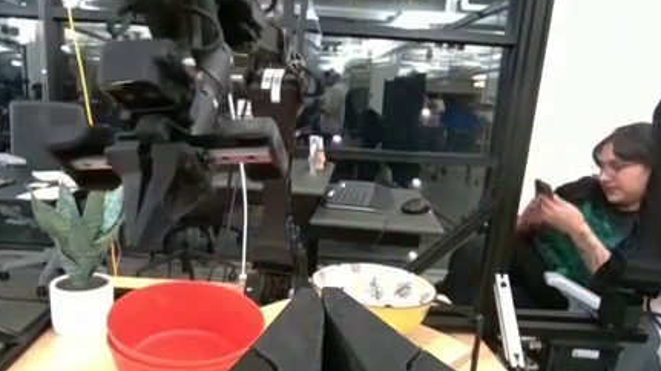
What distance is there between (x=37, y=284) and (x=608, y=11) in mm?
3779

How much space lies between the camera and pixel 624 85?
248.8cm

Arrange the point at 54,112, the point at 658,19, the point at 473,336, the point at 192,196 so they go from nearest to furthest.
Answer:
the point at 192,196 < the point at 473,336 < the point at 658,19 < the point at 54,112

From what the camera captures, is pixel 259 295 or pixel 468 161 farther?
pixel 468 161

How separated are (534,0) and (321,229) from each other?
0.785 meters

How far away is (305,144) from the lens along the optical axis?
75.78 inches

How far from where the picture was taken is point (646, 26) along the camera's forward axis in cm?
244.8

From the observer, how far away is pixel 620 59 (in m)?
2.476

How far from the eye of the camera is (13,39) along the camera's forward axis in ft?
11.285

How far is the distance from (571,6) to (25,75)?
11.469 ft

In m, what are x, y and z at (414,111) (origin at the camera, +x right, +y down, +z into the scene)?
(0.593, -0.529, 3.724)

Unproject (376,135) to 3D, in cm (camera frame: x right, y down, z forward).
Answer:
(32.0, -35.5, 370.9)

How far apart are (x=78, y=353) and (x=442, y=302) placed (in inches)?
25.41

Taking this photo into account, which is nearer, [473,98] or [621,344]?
[621,344]

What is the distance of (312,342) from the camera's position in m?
0.075

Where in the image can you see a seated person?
(609, 235)

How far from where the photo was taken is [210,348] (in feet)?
1.380

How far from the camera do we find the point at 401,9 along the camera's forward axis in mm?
3864
